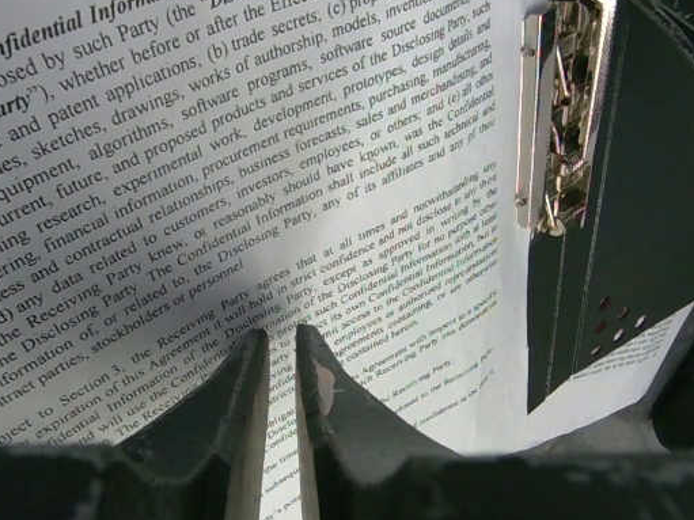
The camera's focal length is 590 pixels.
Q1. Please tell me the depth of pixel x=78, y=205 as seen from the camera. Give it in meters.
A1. 0.101

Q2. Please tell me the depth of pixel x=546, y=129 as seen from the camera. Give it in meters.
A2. 0.184

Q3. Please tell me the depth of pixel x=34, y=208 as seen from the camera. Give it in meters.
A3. 0.096

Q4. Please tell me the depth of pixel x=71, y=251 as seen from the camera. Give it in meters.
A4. 0.104

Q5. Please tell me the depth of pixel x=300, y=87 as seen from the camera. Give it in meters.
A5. 0.123

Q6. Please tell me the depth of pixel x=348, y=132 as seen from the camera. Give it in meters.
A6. 0.136

